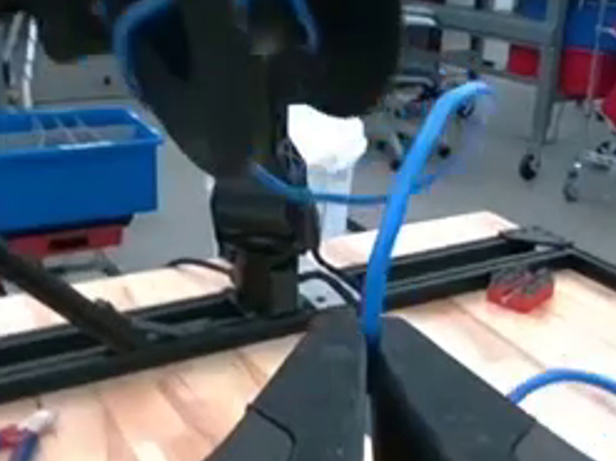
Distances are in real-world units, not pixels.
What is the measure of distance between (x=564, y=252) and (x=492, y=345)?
8.40 inches

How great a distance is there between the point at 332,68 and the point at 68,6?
0.10 m

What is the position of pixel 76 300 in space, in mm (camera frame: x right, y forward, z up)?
(-179, 619, -54)

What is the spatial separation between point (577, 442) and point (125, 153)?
159.0 cm

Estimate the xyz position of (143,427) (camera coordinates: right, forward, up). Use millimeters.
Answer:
(-122, 596, -145)

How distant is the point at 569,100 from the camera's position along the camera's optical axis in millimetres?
3641

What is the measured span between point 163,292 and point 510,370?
1.090 ft

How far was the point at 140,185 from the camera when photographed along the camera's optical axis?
6.785ft

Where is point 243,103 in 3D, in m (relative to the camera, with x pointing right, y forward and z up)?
(-0.012, 0.143, 0.023)

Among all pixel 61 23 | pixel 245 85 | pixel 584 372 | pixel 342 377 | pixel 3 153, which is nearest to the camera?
pixel 342 377

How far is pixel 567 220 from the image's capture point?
10.365ft

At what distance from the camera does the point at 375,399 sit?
9.0cm

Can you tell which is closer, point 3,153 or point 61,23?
point 61,23

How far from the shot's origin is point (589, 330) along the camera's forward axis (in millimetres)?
766

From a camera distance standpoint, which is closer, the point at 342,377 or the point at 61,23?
the point at 342,377

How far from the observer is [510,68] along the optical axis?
3.86m

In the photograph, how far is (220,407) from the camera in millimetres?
624

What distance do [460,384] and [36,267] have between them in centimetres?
55.6

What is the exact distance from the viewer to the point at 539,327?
0.77m

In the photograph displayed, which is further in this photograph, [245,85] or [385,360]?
[245,85]

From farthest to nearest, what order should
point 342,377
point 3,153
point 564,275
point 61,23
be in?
1. point 3,153
2. point 564,275
3. point 61,23
4. point 342,377

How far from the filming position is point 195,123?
0.16m

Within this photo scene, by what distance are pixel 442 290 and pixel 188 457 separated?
0.34 metres
